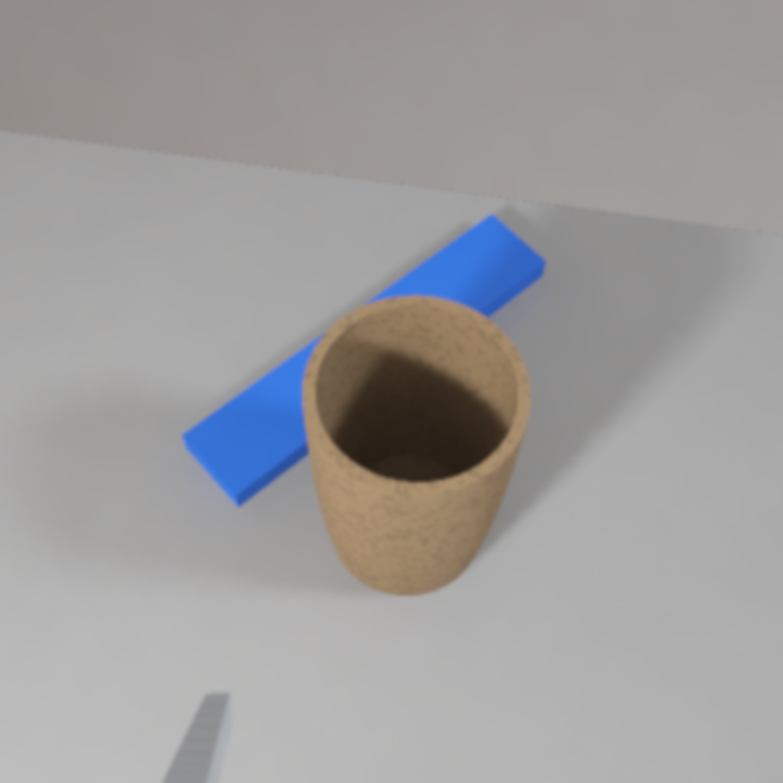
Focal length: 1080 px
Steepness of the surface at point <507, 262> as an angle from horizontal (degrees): 0 degrees
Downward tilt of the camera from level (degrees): 61 degrees
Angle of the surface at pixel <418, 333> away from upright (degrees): 0 degrees
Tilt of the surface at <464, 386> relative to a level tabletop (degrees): 88 degrees
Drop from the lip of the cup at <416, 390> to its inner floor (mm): 99 mm
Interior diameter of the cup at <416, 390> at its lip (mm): 61 mm
